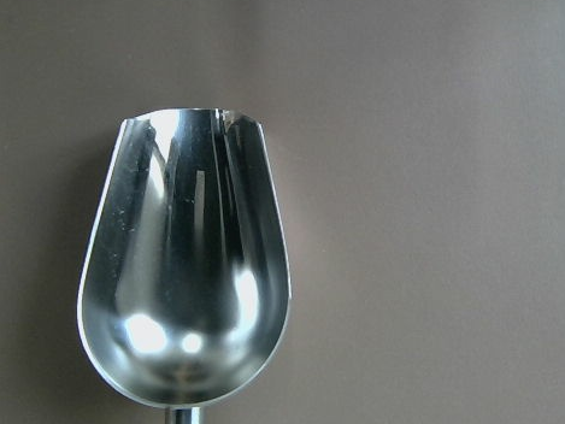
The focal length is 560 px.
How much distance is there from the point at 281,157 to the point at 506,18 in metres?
0.146

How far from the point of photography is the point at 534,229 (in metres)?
0.300

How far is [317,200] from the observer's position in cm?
30.1

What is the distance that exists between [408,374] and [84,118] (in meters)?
0.222

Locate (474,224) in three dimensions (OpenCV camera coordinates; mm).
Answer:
(105, 7, 300)

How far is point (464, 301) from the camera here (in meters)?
0.300

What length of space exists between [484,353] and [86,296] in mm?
208

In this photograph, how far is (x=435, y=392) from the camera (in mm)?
300

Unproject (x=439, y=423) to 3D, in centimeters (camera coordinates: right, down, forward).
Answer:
(8.5, 11.5, 30.0)

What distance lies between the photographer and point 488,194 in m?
0.300

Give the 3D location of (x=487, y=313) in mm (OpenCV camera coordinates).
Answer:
(112, 56, 300)

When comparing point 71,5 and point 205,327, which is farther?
point 71,5

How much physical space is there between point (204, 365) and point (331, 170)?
120mm

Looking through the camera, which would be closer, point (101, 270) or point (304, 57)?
point (101, 270)

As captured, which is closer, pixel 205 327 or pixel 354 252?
pixel 205 327

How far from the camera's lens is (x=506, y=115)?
300mm

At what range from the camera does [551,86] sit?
30.0 centimetres

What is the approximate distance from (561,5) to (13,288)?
33.5cm

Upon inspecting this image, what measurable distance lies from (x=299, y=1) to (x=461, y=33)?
91 mm

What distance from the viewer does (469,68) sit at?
0.985 feet

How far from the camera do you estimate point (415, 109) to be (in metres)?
0.301
